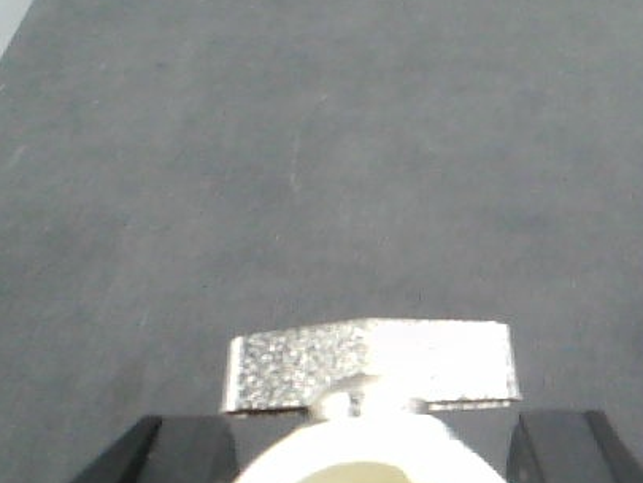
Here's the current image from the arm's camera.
The range offset of the point at (x=502, y=140) beyond the silver handle located at (x=369, y=367) is 386 mm.
Of the point at (x=437, y=305) and the point at (x=29, y=78), the one farther from the camera is the point at (x=29, y=78).
The conveyor located at (x=473, y=132) has a depth from the camera of 531 mm.
Seen from the camera, the point at (x=358, y=374) lies at a depth of 134 mm.
Of the point at (x=140, y=80) and the point at (x=94, y=248), the shallower in depth is the point at (x=94, y=248).
Judging by eye, the point at (x=48, y=180) is 525 mm from the camera.
